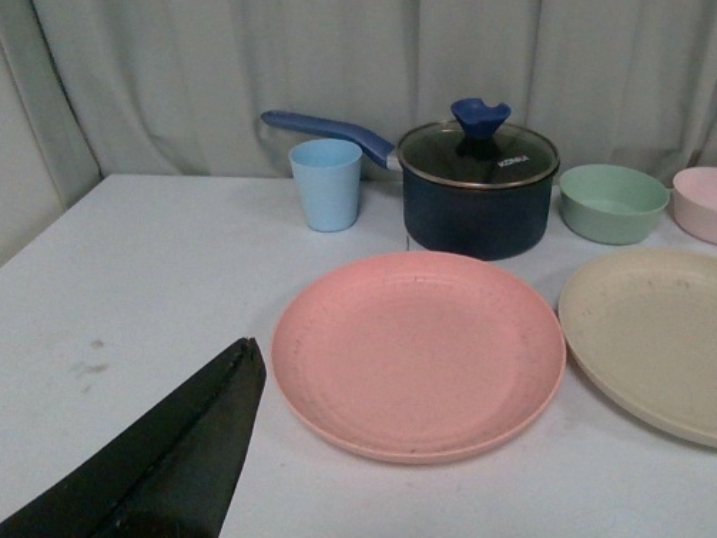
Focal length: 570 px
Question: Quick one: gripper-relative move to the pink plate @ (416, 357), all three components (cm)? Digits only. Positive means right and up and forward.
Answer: [-1.9, -25.7, 27.0]

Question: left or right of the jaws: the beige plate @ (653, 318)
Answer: right

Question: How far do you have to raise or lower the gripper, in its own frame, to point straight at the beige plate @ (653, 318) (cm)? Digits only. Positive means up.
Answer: -25.5

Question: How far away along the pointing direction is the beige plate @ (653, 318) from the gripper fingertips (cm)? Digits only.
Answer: 31.5

